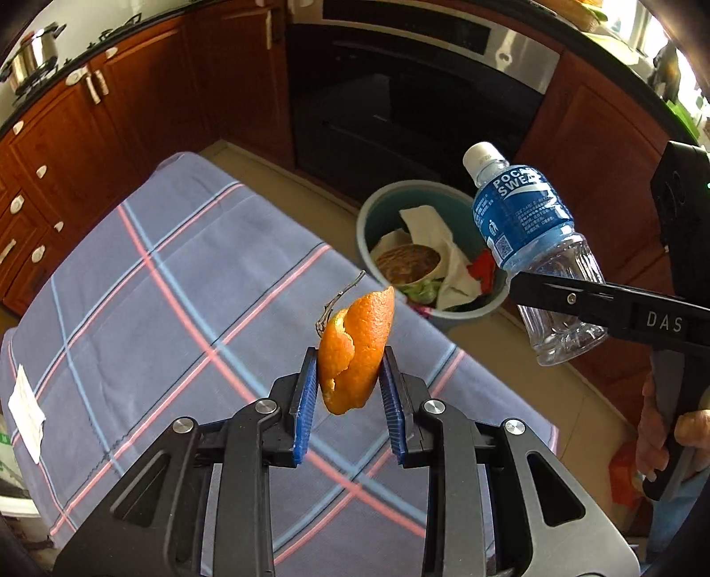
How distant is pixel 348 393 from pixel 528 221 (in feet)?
0.452

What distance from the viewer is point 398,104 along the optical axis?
0.468m

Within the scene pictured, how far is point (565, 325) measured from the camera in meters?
0.127

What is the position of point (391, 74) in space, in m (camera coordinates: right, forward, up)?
(0.087, 0.417, 0.427)

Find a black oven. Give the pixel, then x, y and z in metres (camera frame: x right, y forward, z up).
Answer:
[400, 89], at (0.105, 0.435, 0.400)

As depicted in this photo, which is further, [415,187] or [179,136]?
[179,136]

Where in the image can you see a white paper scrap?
[25,409]

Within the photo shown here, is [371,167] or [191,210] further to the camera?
[371,167]

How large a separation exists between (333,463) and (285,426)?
139 mm

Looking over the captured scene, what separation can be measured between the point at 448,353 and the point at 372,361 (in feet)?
0.460

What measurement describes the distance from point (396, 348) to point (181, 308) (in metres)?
0.203

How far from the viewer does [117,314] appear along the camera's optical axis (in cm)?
21.7

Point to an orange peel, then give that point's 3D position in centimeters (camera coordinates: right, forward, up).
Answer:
(357,351), at (0.4, 10.9, -2.5)

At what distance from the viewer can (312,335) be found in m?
0.225

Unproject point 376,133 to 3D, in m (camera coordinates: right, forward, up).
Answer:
(0.069, 0.566, 0.363)

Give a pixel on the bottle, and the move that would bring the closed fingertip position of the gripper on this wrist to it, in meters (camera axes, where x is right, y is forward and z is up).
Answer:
(528, 249), offset (0.107, 0.004, 0.058)

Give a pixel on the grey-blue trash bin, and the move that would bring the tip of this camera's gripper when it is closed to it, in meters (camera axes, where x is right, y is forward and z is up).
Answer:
[377, 209], offset (0.044, 0.258, 0.151)

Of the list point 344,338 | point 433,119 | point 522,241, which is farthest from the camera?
point 433,119

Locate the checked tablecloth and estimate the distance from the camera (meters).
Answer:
[178,284], 0.239 meters

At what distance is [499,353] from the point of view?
0.697 m

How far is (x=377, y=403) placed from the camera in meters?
0.201

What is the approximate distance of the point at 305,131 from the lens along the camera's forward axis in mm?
706

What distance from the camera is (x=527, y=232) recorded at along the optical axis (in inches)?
5.25
